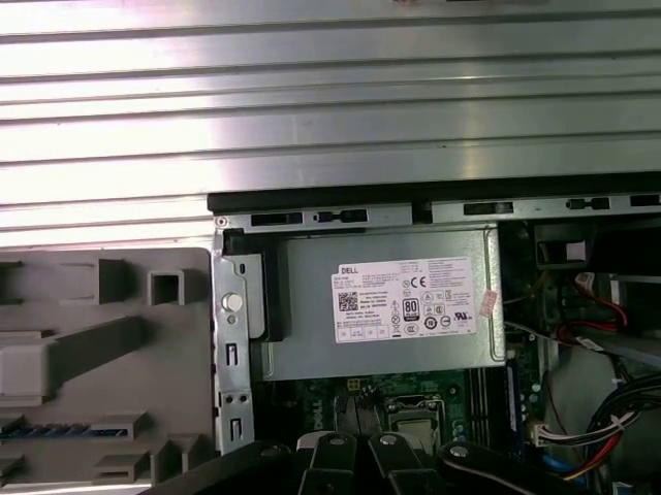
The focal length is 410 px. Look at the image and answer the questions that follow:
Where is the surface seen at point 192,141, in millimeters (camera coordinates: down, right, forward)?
(-104, -127, 380)

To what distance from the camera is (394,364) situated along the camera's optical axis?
22.2cm

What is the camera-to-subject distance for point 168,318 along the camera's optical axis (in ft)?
1.22

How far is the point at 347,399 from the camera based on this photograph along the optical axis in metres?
0.35

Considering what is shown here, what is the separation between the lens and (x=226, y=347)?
208 mm

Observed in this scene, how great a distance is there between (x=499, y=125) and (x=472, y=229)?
0.705 feet

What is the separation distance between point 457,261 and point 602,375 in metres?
0.26

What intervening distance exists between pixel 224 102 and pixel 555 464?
42.8 cm

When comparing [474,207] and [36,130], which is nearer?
[474,207]

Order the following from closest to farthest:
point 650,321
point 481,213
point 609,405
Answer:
point 481,213, point 650,321, point 609,405

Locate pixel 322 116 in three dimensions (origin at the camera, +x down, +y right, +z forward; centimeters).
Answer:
(-12.9, -0.6, 38.4)

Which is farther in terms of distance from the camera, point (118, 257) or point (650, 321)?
point (118, 257)

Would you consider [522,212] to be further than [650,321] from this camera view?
No

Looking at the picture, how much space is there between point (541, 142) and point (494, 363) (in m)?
0.26

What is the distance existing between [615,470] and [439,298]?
314 mm

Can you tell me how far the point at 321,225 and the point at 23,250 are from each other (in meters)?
0.33

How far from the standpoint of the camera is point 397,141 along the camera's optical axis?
1.265 feet

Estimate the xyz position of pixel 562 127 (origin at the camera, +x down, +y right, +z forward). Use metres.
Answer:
(-0.121, 0.224, 0.390)

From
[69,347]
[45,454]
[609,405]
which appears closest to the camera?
[69,347]

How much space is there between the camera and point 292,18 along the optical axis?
383 mm

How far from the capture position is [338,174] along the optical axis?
0.38 m

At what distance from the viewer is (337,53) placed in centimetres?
38.5

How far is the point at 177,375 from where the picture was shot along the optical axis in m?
0.37
